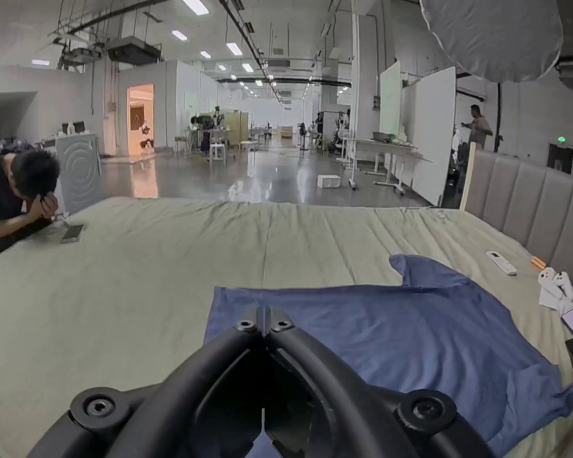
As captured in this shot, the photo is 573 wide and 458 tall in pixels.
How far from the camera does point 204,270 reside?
1.822ft

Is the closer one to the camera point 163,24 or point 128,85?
point 163,24

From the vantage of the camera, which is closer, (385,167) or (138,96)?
(385,167)

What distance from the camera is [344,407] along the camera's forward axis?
0.052 meters

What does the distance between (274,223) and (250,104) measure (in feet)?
23.019

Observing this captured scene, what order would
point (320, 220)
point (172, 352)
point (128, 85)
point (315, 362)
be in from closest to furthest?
point (315, 362) → point (172, 352) → point (320, 220) → point (128, 85)

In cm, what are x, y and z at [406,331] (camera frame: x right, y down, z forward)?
(23.4, 20.2, 40.8)

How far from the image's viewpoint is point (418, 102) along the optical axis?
2.968 m

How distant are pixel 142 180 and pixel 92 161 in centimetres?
167.3

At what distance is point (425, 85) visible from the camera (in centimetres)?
265.9

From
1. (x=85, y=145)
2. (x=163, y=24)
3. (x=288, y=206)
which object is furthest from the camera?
(x=163, y=24)

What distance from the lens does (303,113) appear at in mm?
6719

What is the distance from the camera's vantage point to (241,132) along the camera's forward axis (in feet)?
20.682

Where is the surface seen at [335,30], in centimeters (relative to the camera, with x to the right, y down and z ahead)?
(158.3, -561.4, 517.1)

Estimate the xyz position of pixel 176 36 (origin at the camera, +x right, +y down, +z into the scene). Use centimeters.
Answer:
(-325.7, -587.7, 513.3)

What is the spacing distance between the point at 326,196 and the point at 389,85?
261.6cm

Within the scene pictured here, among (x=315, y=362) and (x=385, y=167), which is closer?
(x=315, y=362)

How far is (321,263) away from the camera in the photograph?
2.068 feet

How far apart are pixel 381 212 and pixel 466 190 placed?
59.7 cm

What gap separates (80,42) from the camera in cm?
336.2

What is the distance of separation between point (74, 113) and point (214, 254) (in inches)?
305.89

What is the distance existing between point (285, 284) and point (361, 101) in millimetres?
5960

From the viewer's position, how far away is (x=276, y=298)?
1.593 ft
